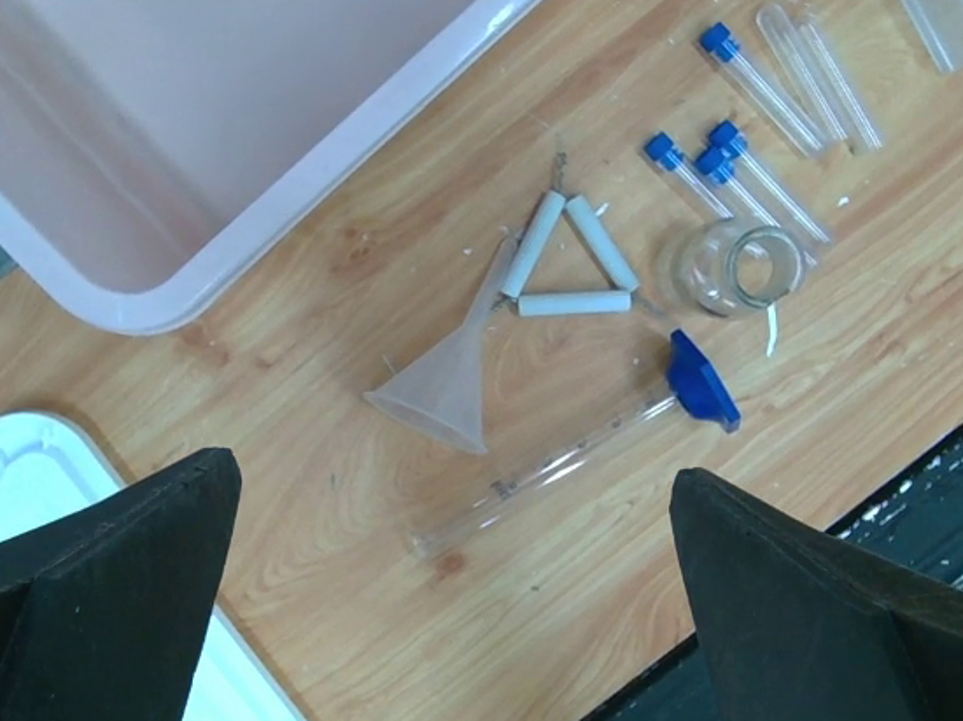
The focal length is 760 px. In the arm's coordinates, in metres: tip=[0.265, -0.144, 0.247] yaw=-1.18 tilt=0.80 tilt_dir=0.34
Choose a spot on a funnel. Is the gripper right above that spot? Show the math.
Funnel: pixel (428, 396)
Spot straight below the gripper: (435, 382)
Error right in the image ≈ -0.004 m
Error up in the image ≈ -0.006 m
Image right, in the arm's axes = (cos(yaw), sin(yaw)) = (cos(-1.18), sin(-1.18)) = (0.381, -0.925)
Image up, in the arm's axes = (-sin(yaw), cos(yaw)) = (0.925, 0.381)
Move = error right · image right + error up · image up = -0.004 · (0.381, -0.925) + (-0.006) · (0.925, 0.381) = (-0.007, 0.001) m
New position = tip + move = (0.265, -0.144) + (-0.007, 0.001) = (0.258, -0.143) m
Length of the move = √((-0.007)² + 0.001²) = 0.007 m
Lined up (within 0.02 m)? 0.007 < 0.02, so yes
